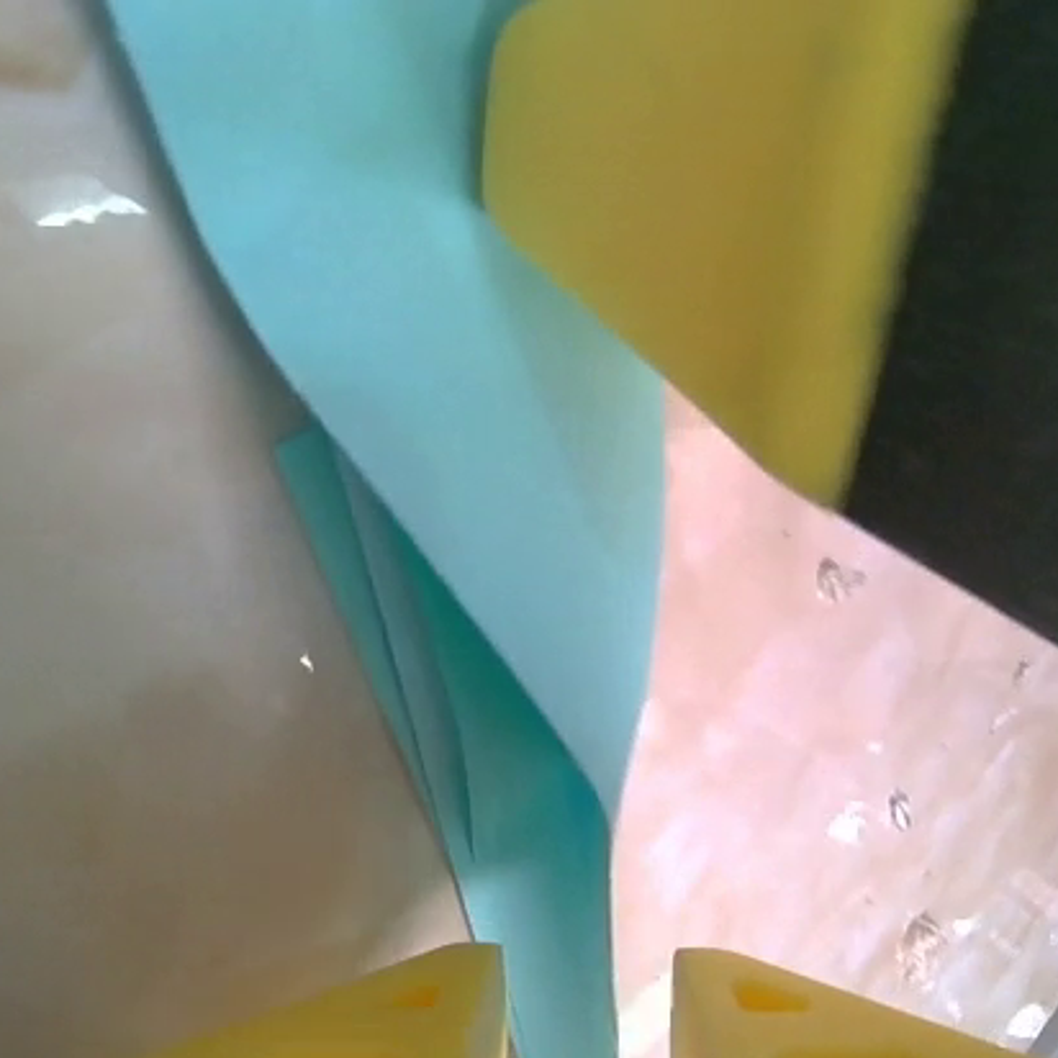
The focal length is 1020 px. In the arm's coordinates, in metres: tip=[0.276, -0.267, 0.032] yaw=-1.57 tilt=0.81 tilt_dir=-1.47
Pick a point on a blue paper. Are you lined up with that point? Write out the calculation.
Blue paper: at (476, 486)
Spot straight below the gripper: (485, 922)
Error right in the picture ≈ 0.001 m
Error up in the picture ≈ 0.046 m
Picture right, in the arm's axes = (cos(yaw), sin(yaw)) = (cos(-1.57), sin(-1.57)) = (0.001, -1.000)
Picture up, in the arm's axes = (-sin(yaw), cos(yaw)) = (1.000, 0.001)
Move = error right × picture right + error up × picture up = 0.001 × (0.001, -1.000) + 0.046 × (1.000, 0.001) = (0.046, -0.001) m
Target = tip + move = (0.276, -0.267) + (0.046, -0.001) = (0.322, -0.268) m
Length of the move = √(0.046² + (-0.001)²) = 0.046 m
Lined up (within 0.02 m)? 0.046 ≥ 0.02, so no
